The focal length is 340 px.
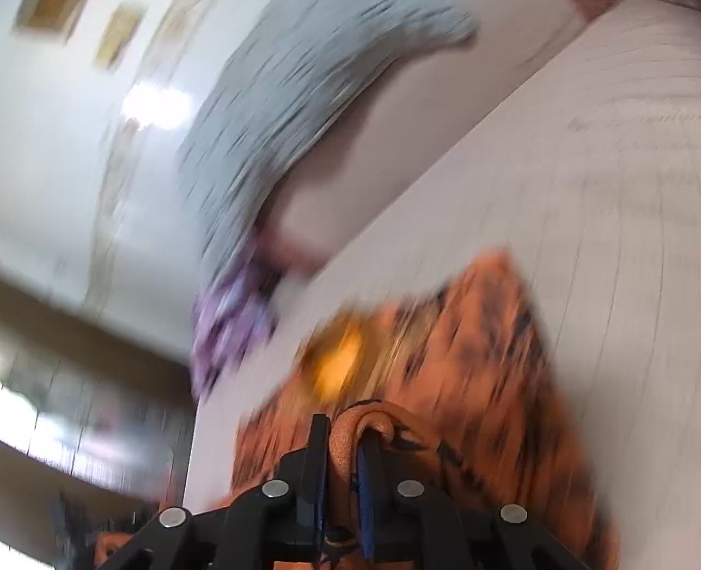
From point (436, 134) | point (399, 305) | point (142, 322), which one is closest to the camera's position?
point (399, 305)

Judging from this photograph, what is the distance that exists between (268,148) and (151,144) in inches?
21.73

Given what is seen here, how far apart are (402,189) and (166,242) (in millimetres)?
824

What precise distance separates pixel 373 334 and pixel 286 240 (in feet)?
1.071

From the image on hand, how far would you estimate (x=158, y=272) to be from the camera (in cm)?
106.9

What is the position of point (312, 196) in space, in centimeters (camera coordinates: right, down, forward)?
(-6.2, -14.7, 54.2)

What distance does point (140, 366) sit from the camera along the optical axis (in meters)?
1.129

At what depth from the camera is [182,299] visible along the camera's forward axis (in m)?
1.174

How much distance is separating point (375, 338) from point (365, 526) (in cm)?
27.5

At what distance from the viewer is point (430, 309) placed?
284 millimetres

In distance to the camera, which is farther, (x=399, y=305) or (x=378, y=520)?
(x=399, y=305)

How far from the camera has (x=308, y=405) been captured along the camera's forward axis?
38.1 cm

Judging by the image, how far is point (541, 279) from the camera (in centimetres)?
22.3

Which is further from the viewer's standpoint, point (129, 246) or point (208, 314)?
point (129, 246)

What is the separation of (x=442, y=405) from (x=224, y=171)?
1.507ft

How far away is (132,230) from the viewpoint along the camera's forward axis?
3.069 feet

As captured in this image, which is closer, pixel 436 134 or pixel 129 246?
pixel 436 134

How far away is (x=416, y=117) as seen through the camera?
0.439m

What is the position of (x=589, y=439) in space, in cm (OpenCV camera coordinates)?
(13.8, 8.1, 14.0)

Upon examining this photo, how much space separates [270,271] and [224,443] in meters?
0.375

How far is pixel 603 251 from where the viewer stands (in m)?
0.185

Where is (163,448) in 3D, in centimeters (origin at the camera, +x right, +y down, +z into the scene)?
(-70.2, 59.0, 100.0)

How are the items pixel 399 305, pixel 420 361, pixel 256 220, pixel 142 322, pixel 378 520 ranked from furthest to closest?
pixel 142 322, pixel 256 220, pixel 399 305, pixel 420 361, pixel 378 520
